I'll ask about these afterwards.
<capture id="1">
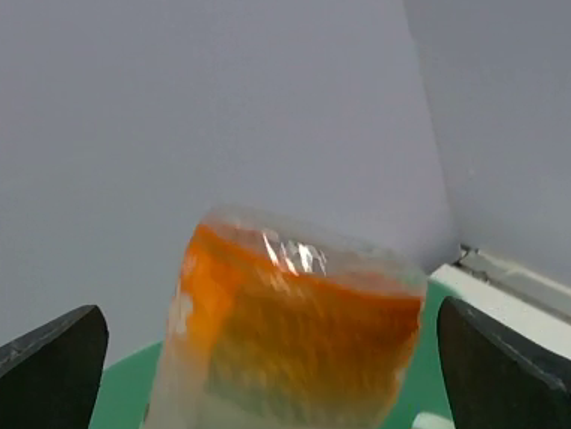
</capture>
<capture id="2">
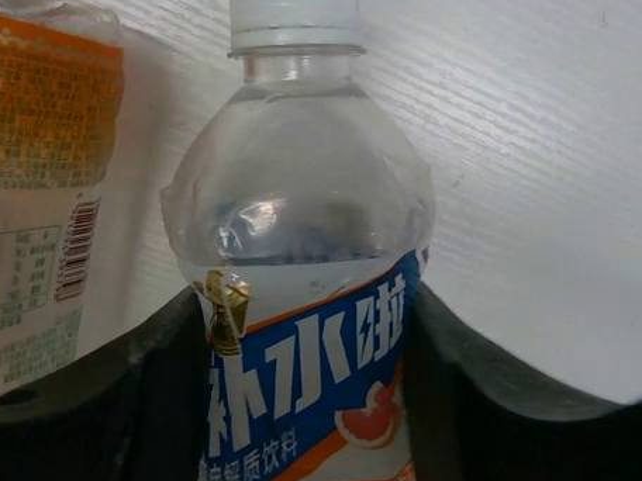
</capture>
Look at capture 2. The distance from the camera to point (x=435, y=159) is 174 mm.
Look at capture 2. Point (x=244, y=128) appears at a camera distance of 123 mm.
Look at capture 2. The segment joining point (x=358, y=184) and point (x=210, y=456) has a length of 66 mm.
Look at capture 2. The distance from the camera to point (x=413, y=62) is 166 mm.
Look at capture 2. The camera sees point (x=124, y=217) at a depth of 173 mm.
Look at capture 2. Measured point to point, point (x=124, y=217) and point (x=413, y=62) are 100 mm apart.
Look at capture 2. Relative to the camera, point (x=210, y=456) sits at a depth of 120 mm.
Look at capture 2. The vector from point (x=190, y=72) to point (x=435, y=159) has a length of 79 mm.
